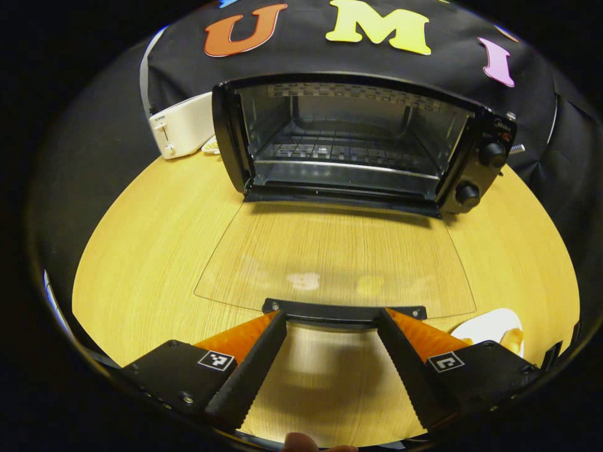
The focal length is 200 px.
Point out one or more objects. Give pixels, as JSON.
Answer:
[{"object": "worktop", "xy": [144, 238]}, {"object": "oven", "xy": [352, 140]}]

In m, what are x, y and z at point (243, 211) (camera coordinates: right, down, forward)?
(-0.079, -0.022, 0.263)

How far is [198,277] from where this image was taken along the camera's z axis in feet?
0.66

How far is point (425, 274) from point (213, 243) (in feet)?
0.82

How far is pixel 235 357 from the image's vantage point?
80mm

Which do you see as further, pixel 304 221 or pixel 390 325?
pixel 304 221

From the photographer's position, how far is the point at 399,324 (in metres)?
0.11

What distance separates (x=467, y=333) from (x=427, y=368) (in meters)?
0.13

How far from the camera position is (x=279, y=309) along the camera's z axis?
0.493 ft

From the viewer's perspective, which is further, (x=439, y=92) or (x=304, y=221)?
(x=304, y=221)

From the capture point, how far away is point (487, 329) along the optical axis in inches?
4.36

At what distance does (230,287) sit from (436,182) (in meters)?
0.27

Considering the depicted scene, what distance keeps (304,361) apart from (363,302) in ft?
0.28

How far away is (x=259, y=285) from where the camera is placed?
0.19 metres

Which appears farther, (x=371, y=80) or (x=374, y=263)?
(x=374, y=263)

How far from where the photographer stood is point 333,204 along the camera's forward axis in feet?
0.76

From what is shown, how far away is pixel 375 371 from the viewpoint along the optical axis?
0.394 feet

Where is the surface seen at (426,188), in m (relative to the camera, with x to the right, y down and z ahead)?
(0.150, -0.054, 0.206)
